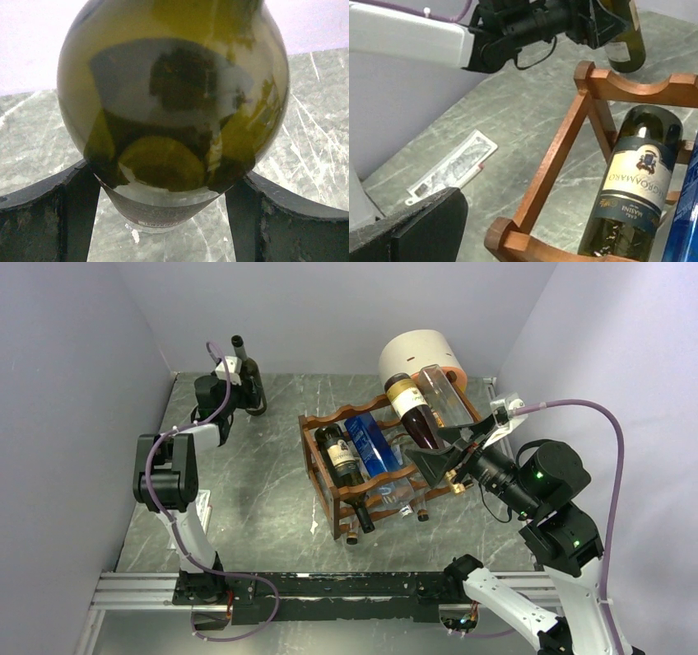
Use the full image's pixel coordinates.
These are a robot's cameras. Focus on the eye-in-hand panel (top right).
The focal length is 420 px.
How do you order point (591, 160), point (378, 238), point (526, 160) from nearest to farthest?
point (378, 238) < point (591, 160) < point (526, 160)

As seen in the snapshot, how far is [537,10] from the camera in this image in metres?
0.652

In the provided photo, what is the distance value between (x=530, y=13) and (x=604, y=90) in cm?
24.4

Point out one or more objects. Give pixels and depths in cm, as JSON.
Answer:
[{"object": "flat white packet", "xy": [450, 166], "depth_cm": 83.4}]

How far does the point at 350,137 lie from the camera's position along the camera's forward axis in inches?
34.87

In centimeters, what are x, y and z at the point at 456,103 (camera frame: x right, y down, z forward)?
(-14.3, -6.2, 96.9)

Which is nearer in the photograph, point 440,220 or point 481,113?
point 440,220

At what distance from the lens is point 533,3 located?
2.139ft

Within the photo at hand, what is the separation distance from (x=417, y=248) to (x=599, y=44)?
595 mm

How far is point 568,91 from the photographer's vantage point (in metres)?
0.854

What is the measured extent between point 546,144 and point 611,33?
237mm

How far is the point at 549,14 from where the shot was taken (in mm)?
651

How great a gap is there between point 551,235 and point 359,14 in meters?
0.394

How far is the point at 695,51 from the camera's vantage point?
78.8 cm

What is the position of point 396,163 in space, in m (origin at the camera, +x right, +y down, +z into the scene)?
(-0.254, 0.069, 0.908)

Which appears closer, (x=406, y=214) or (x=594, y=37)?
(x=406, y=214)

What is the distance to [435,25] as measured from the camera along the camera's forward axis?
554 millimetres

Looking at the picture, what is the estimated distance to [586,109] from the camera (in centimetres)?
46.2
